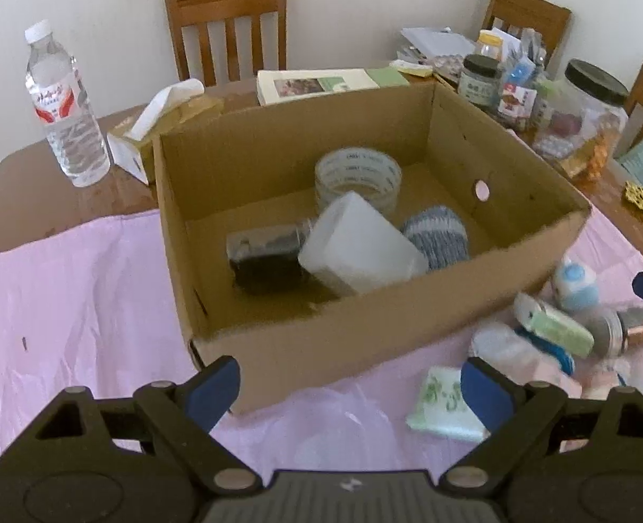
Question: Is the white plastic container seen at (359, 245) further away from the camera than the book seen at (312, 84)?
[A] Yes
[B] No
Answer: B

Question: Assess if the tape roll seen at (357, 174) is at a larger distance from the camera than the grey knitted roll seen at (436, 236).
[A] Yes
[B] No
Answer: A

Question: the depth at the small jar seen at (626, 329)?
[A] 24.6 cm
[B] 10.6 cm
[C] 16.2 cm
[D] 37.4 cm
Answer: A

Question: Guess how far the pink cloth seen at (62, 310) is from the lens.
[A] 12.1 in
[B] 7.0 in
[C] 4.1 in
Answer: A

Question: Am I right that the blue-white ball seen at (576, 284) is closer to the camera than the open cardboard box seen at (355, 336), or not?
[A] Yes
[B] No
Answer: B

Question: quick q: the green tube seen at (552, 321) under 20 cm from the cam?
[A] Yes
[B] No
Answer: B

